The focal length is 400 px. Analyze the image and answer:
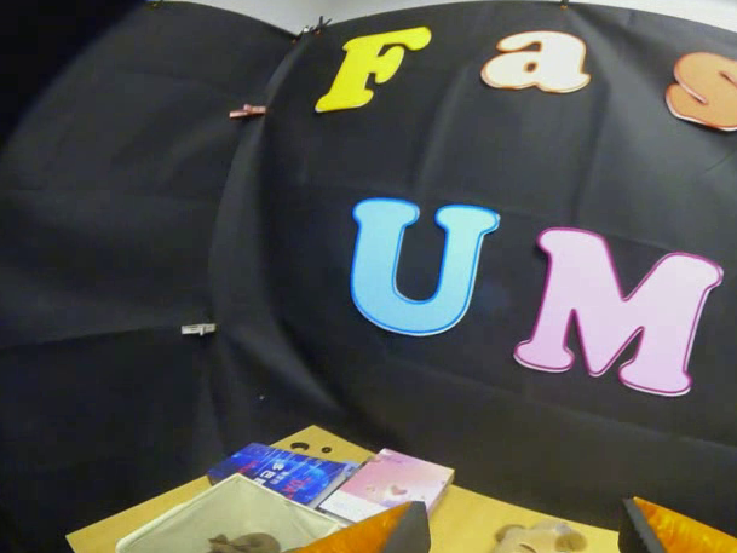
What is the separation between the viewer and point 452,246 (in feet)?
2.62

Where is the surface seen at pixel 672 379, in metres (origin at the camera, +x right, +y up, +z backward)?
(0.547, -0.206, -0.546)

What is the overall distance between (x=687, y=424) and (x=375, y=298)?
28.95 inches

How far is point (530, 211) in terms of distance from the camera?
0.71 meters

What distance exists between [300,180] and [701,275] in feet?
3.20

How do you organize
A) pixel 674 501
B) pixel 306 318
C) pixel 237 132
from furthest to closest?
pixel 237 132 > pixel 306 318 > pixel 674 501

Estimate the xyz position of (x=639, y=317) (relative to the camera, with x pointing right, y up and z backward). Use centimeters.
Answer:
(48.1, -7.2, -58.9)

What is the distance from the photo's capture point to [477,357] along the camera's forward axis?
0.77 meters

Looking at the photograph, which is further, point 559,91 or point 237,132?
point 237,132

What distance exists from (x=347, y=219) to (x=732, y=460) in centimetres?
106.5

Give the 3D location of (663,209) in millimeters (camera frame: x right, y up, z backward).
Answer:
(512, 169, -573)

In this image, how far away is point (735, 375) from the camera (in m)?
0.47

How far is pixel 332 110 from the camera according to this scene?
1.02m

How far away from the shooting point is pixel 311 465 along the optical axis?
27.17 inches

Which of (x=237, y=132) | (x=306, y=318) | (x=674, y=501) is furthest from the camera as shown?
(x=237, y=132)

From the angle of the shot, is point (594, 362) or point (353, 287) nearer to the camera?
point (594, 362)

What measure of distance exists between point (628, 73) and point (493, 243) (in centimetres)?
52.6

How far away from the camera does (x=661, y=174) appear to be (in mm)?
576

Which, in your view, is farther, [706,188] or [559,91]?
[559,91]

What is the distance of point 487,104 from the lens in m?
0.77

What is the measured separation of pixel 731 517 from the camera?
0.43 m

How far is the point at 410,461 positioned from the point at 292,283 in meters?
0.60

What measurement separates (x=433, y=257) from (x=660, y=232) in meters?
0.45
